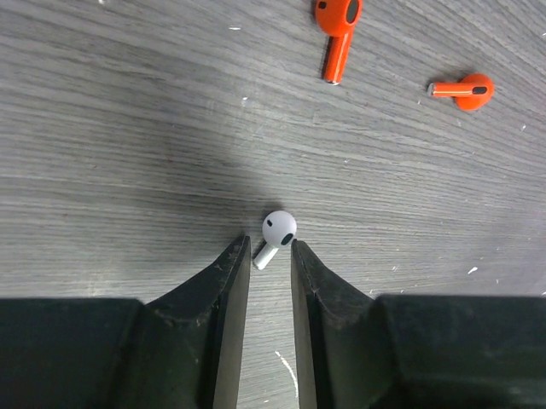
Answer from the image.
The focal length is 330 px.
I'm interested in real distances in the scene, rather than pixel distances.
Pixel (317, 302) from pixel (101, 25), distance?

90 mm.

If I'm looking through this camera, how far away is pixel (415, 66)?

138 mm.

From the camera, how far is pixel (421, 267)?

236 mm.

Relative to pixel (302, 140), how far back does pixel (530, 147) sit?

79 mm.

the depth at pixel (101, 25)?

87 mm.

